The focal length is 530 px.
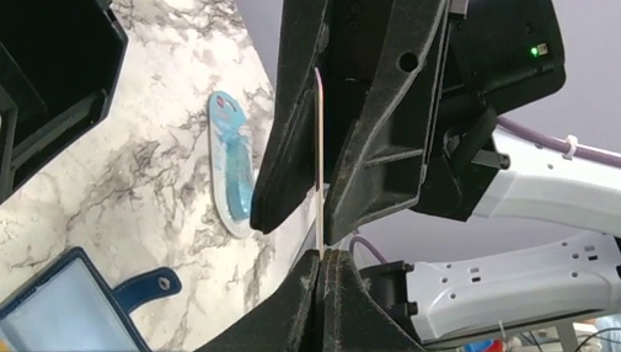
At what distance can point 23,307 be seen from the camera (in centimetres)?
30.3

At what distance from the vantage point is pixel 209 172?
0.536 metres

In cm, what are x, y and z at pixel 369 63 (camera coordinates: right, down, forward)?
(2.6, -4.9, 23.5)

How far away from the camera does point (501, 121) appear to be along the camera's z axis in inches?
14.78

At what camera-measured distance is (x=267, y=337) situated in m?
0.084

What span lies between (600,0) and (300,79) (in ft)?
1.889

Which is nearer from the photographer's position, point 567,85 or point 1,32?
point 1,32

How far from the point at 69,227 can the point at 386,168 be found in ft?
0.762

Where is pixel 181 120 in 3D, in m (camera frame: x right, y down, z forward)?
(-0.121, -0.053, 0.518)

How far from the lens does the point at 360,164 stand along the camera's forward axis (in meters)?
0.193

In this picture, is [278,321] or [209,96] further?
[209,96]

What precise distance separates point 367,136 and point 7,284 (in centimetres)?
23.5

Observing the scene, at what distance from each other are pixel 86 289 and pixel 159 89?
219mm

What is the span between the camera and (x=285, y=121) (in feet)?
0.663

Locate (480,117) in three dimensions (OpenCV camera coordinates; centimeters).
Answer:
(10.8, -3.7, 33.3)

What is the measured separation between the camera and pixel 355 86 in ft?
0.780

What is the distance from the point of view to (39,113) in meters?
0.362

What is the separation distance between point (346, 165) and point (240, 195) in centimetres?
36.7

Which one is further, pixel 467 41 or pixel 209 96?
pixel 209 96

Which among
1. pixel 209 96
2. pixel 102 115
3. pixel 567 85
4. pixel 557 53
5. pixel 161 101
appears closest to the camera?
pixel 557 53

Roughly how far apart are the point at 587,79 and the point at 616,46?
0.169 feet

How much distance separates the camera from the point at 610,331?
687 millimetres

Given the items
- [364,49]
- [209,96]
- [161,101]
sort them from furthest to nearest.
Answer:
1. [209,96]
2. [161,101]
3. [364,49]
